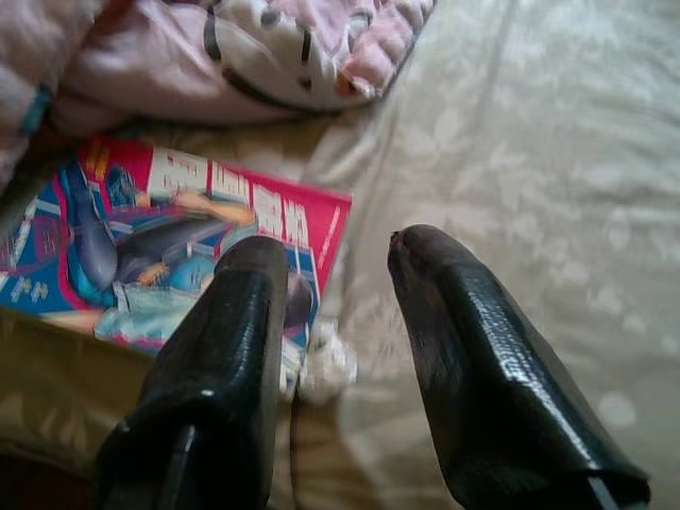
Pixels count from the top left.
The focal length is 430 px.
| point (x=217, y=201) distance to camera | 0.31 metres |
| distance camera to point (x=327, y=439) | 0.26 metres |
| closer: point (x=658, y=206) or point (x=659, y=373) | Point (x=659, y=373) |
